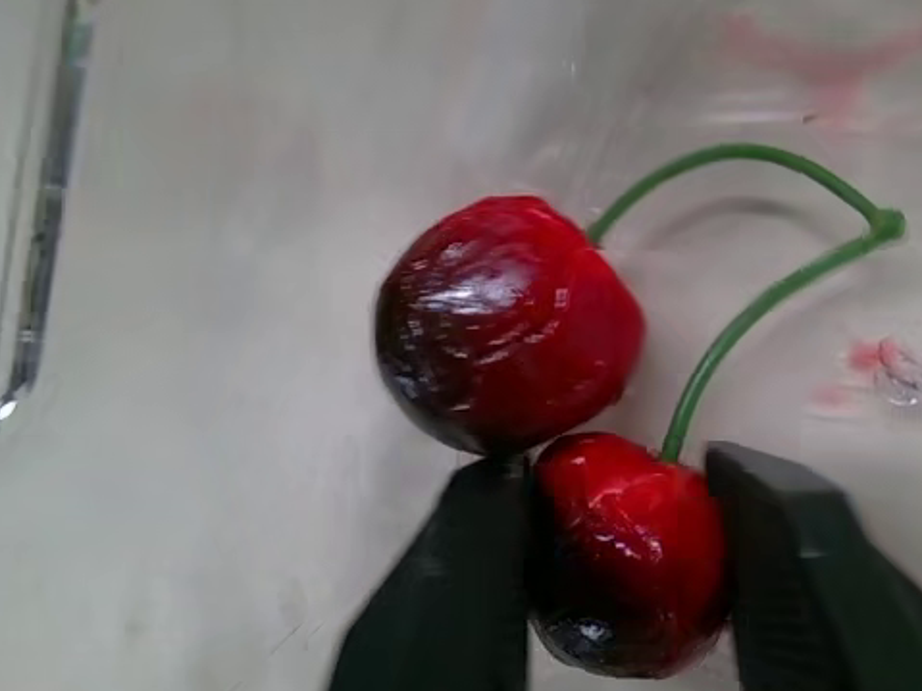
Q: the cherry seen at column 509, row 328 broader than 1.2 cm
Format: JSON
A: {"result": true}
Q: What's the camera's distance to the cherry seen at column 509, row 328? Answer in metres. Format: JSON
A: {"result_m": 0.083}
